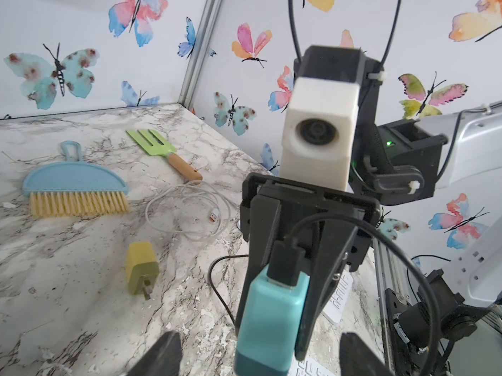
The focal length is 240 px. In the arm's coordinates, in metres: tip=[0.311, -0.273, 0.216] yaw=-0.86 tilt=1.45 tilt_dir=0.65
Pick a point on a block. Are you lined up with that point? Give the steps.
Block: at (269, 328)
Going straight down, the gripper lands at: (247, 353)
Error right in the picture ≈ 0.005 m
Error up in the picture ≈ 0.006 m
Picture right, in the arm's axes = (cos(yaw), sin(yaw)) = (cos(-0.86), sin(-0.86)) = (0.652, -0.758)
Picture up, in the arm's axes = (-sin(yaw), cos(yaw)) = (0.758, 0.652)
Move = error right × picture right + error up × picture up = 0.005 × (0.652, -0.758) + 0.006 × (0.758, 0.652) = (0.008, 0.000) m
New position = tip + move = (0.311, -0.273) + (0.008, 0.000) = (0.319, -0.273) m
Length of the move = √(0.008² + 0.000²) = 0.008 m
Lined up (within 0.02 m)? 0.008 < 0.02, so yes
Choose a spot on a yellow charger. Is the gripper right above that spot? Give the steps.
Yellow charger: at (141, 267)
Going straight down, the gripper lands at: (247, 353)
Error right in the picture ≈ -0.070 m
Error up in the picture ≈ 0.141 m
Picture right, in the arm's axes = (cos(yaw), sin(yaw)) = (cos(-0.86), sin(-0.86)) = (0.652, -0.758)
Picture up, in the arm's axes = (-sin(yaw), cos(yaw)) = (0.758, 0.652)
Move = error right × picture right + error up × picture up = -0.070 × (0.652, -0.758) + 0.141 × (0.758, 0.652) = (0.061, 0.145) m
New position = tip + move = (0.311, -0.273) + (0.061, 0.145) = (0.372, -0.128) m
Length of the move = √(0.061² + 0.145²) = 0.157 m
Lined up (within 0.02 m)? 0.157 ≥ 0.02, so no
